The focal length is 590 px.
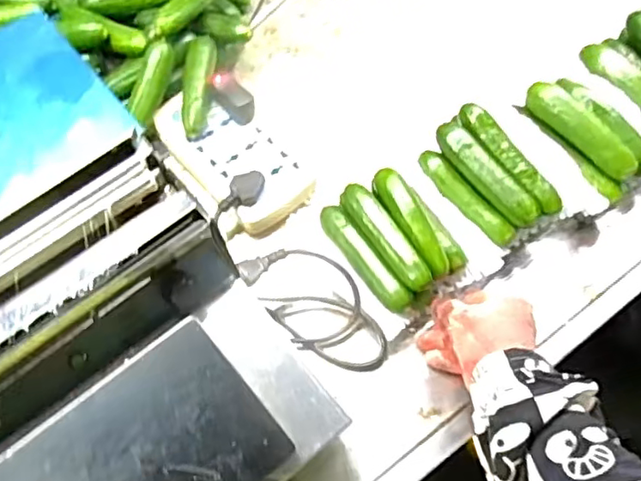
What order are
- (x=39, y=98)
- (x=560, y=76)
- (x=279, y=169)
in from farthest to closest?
(x=560, y=76)
(x=279, y=169)
(x=39, y=98)

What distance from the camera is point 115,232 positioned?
16.17 inches

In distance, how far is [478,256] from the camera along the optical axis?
1.884 feet

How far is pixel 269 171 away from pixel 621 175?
342mm

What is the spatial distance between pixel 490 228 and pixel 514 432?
22.0cm

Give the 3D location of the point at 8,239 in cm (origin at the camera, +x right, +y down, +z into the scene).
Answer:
(-23.0, -0.1, 41.2)

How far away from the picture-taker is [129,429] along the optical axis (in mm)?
400

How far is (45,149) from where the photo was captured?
43.7 cm

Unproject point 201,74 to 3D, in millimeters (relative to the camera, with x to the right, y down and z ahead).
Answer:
(-127, -176, 615)

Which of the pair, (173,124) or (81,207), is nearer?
(81,207)

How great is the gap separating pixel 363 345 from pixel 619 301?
248mm

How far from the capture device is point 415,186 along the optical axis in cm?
60.3

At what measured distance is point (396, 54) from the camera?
70.3 centimetres

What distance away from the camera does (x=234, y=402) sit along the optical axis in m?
0.415

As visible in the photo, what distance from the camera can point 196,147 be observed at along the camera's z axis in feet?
2.002

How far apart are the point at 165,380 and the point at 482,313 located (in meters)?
0.259

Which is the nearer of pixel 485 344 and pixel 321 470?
pixel 485 344

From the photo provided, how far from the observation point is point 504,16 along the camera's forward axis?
746 mm

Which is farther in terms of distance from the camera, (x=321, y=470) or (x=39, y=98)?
(x=321, y=470)

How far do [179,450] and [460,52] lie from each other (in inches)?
21.22

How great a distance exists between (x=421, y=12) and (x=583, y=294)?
0.393m

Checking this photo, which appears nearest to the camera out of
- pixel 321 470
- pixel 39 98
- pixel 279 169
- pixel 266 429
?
pixel 266 429

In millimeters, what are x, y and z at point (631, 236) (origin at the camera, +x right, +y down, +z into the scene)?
(320, -3, 639)
